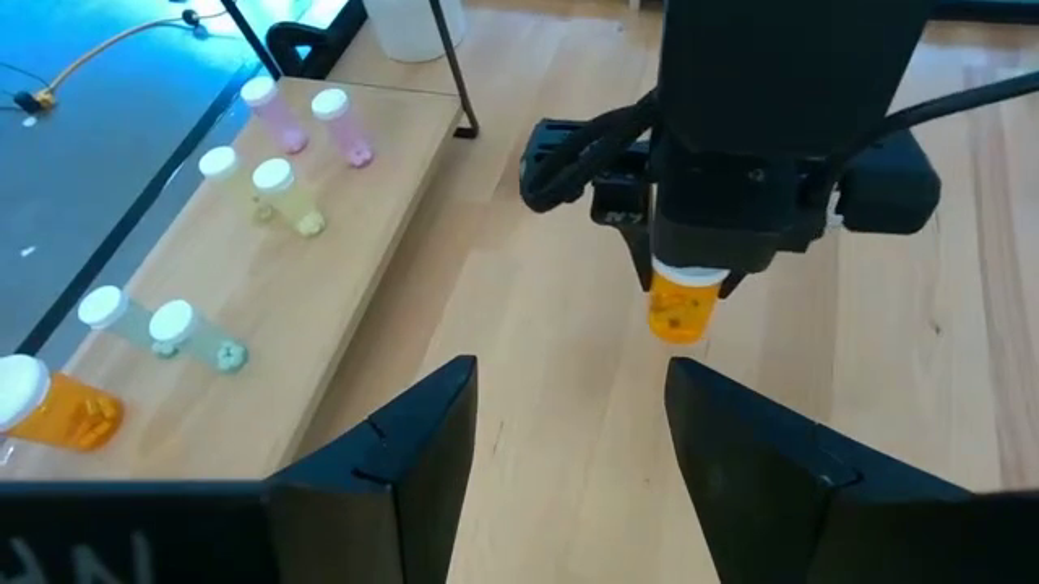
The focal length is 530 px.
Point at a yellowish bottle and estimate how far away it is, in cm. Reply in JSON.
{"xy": [684, 289], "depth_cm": 28.6}
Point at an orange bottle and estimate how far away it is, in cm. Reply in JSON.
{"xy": [62, 414], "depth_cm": 31.5}
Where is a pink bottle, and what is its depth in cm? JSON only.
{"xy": [268, 106], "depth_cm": 41.0}
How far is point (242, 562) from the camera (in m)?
0.036
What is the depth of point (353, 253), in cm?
39.4
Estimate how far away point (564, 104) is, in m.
0.510
